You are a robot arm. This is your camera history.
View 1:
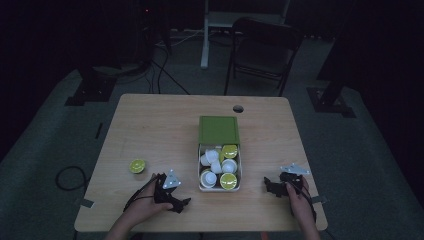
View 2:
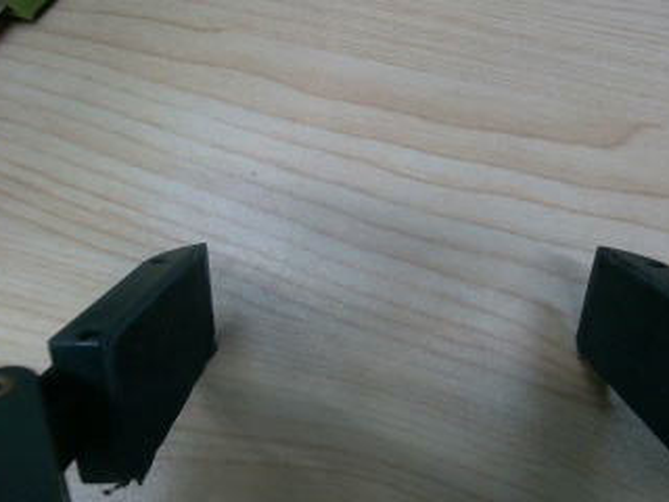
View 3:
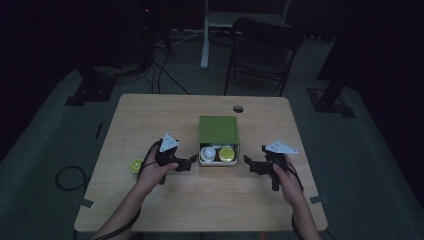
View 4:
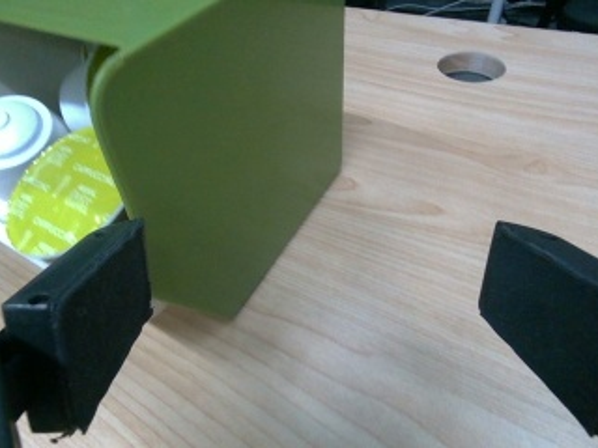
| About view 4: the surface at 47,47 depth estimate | 0.193 m |
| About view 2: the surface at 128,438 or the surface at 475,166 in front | the surface at 128,438 |
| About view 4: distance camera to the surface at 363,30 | 0.386 m |
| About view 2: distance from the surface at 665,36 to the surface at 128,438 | 0.183 m |
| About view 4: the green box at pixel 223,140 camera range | 0.134 m |
